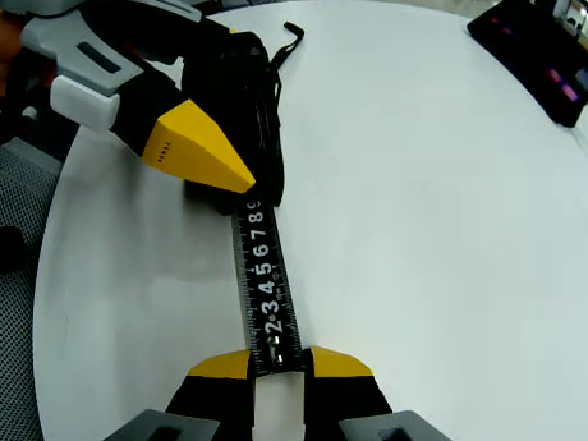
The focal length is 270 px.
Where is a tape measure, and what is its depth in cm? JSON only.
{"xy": [270, 318], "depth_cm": 11.4}
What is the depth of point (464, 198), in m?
0.156
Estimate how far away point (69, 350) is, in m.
0.129
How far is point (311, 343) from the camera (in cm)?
12.7
